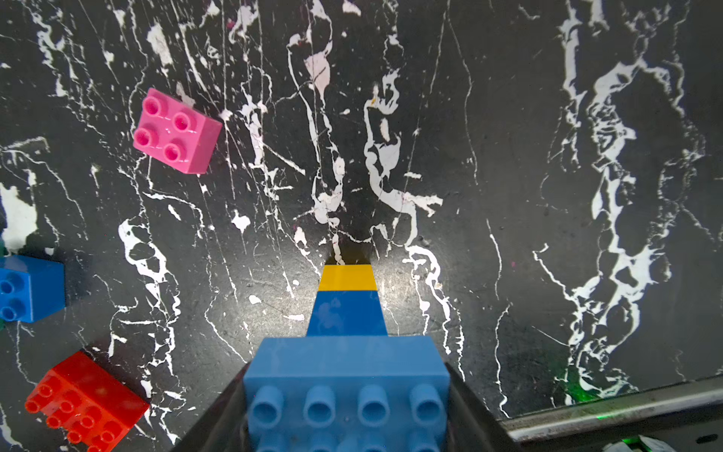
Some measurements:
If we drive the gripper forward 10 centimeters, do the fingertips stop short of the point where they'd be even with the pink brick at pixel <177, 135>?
No
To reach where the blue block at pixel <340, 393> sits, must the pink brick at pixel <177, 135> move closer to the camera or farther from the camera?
closer
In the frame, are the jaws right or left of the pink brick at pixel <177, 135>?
right
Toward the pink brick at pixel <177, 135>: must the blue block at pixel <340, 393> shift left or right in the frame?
left
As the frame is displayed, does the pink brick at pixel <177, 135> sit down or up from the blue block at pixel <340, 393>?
up
